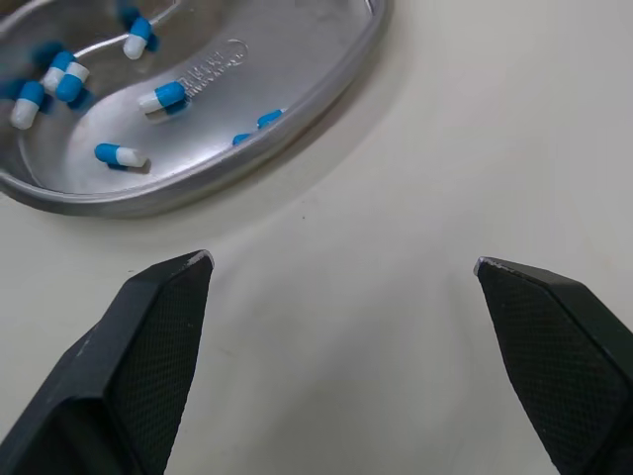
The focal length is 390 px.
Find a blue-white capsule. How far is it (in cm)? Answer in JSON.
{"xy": [32, 93], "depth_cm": 16.0}
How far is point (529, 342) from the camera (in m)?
0.078
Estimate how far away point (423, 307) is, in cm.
12.3
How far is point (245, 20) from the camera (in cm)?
18.3
